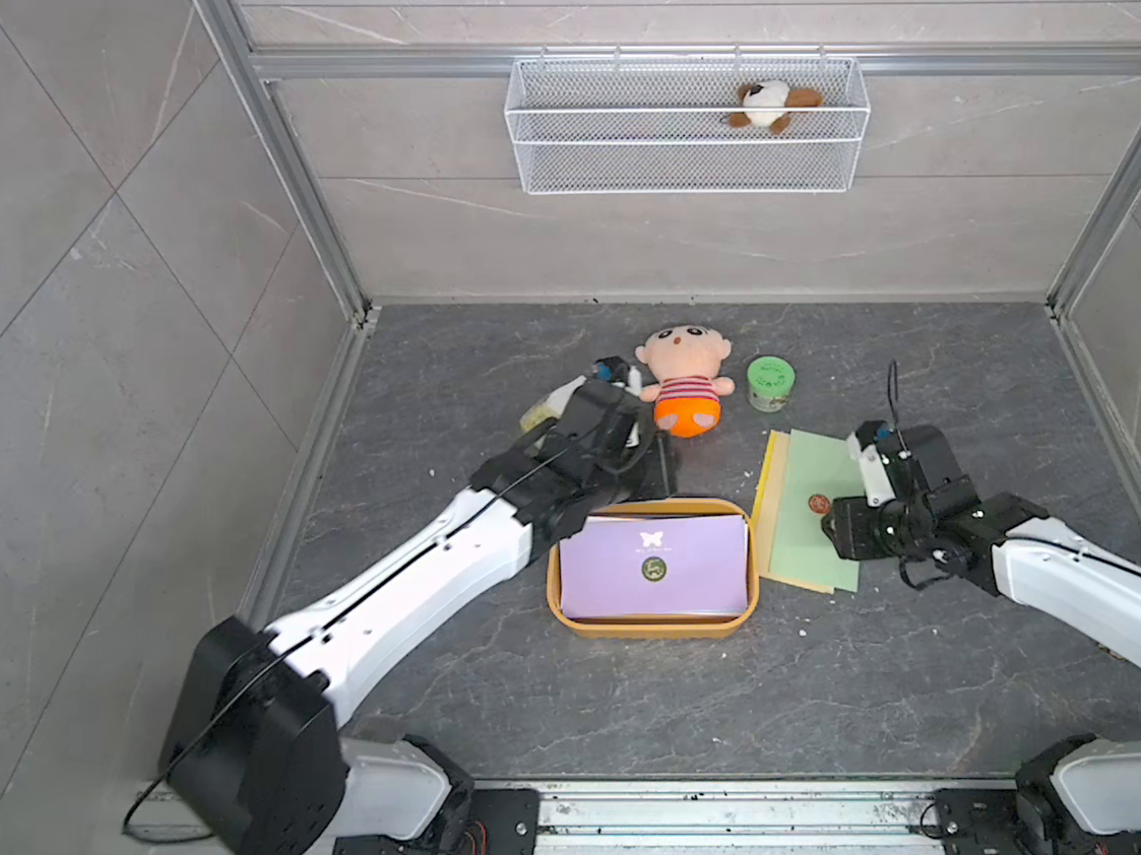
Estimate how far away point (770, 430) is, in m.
1.063
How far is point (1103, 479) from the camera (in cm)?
102.4
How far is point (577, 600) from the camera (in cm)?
88.2
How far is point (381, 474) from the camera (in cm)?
102.6
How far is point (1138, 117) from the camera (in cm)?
100.8
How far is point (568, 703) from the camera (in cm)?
83.3
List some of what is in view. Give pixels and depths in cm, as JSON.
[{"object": "white wire mesh basket", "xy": [738, 124], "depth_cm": 90.0}, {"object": "small brown white plush dog", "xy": [769, 105], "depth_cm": 88.3}]
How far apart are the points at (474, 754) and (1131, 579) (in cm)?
66.3
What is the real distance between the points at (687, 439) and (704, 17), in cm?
55.0
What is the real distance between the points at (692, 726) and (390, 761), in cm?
35.6
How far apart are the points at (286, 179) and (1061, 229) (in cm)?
116.2
